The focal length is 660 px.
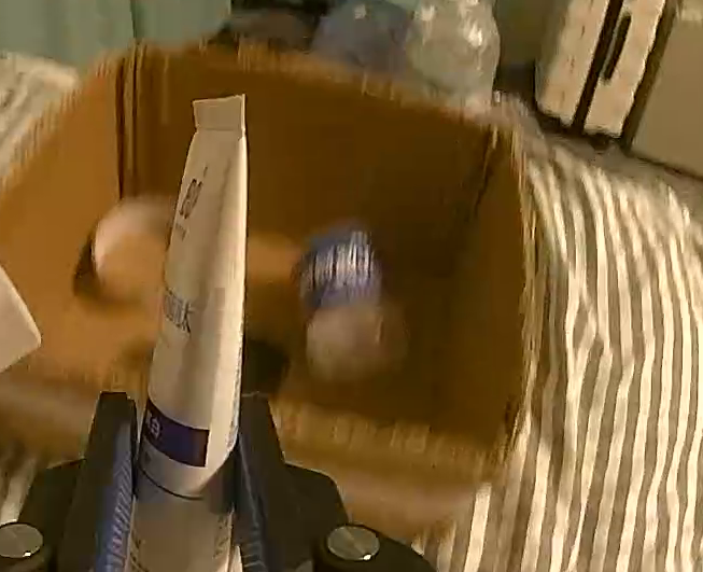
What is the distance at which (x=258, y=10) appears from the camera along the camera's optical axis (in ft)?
7.238

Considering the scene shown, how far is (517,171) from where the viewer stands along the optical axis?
386mm

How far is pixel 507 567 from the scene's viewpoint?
0.363m

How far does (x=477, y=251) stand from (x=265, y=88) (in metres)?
0.176

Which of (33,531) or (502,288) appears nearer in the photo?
(33,531)

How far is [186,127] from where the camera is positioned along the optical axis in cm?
44.2

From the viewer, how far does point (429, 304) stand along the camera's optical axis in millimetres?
490

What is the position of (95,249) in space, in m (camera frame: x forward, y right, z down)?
(0.439, -0.178, -0.025)

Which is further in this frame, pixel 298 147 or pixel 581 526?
pixel 298 147

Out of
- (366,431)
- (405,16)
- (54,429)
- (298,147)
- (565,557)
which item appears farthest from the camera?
(405,16)

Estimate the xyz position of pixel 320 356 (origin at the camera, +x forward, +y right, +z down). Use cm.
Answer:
(42.1, -1.9, 4.4)

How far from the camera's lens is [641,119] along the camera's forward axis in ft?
6.083

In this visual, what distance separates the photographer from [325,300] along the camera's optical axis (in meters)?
0.420

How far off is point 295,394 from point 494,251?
0.506 feet

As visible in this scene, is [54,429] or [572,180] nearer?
[54,429]

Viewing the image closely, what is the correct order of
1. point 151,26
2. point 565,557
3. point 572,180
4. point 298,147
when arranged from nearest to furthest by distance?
point 565,557
point 298,147
point 572,180
point 151,26

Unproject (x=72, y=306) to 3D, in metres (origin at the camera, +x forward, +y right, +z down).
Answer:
(0.431, -0.191, 0.016)

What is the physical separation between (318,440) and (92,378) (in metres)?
0.099

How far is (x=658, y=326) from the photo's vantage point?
0.479 meters

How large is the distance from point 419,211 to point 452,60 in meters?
1.265

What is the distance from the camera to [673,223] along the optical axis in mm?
568

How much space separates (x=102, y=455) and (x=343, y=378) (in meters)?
0.344
